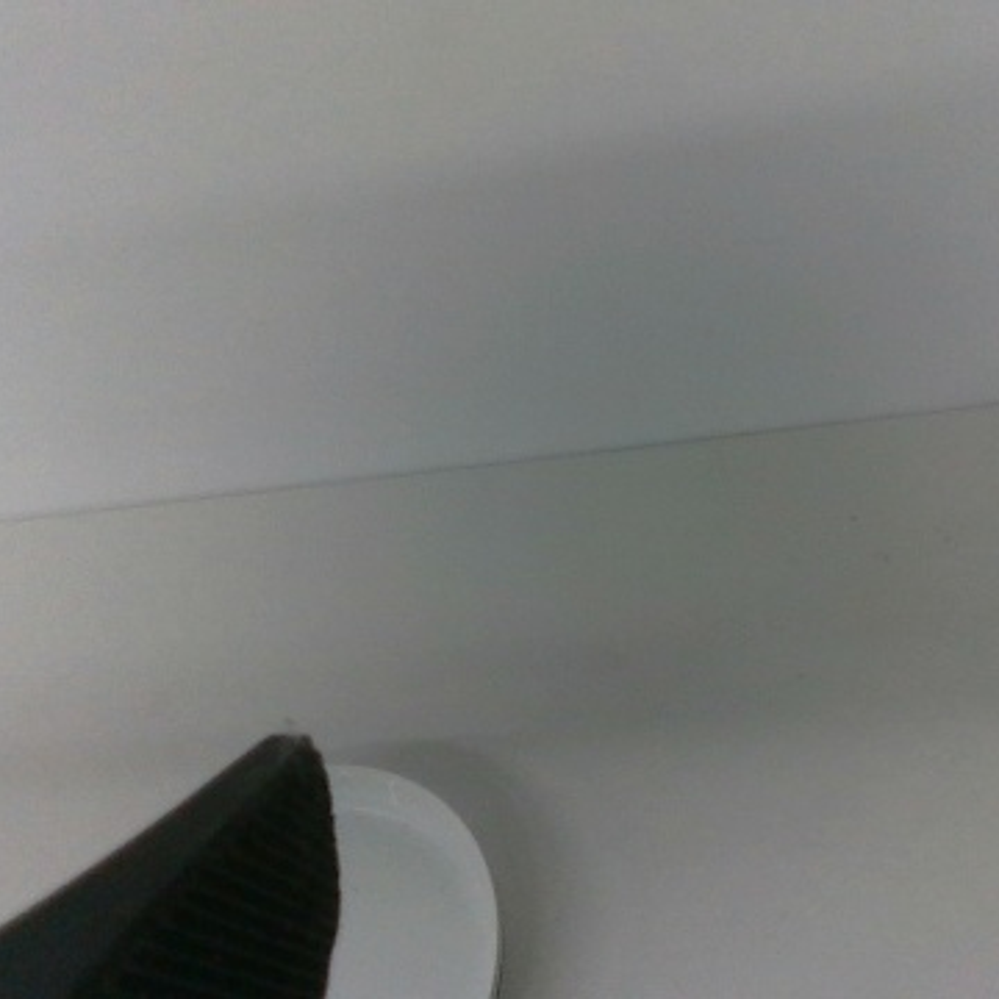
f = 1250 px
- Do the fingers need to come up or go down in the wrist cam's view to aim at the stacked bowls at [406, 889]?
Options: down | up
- down
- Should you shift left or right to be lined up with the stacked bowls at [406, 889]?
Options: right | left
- left
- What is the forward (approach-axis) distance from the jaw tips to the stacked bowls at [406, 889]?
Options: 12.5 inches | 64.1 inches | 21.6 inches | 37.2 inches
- 12.5 inches
